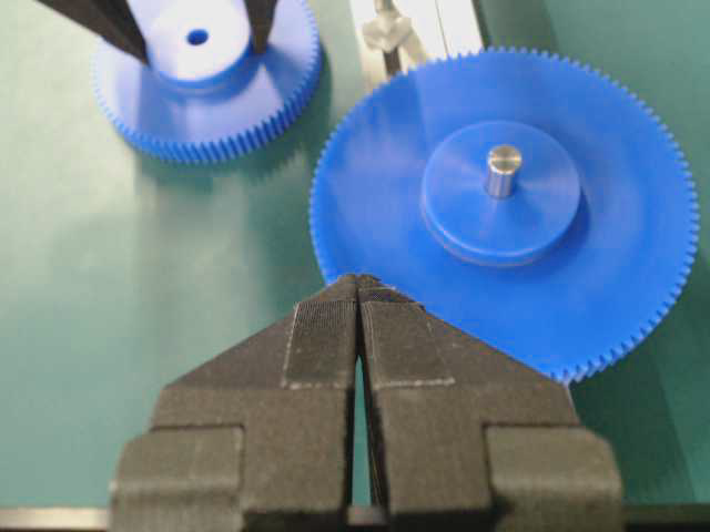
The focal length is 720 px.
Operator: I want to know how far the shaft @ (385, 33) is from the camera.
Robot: 13.4 in
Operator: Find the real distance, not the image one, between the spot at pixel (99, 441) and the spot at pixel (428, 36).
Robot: 9.3 in
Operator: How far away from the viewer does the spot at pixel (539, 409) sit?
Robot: 3.4 in
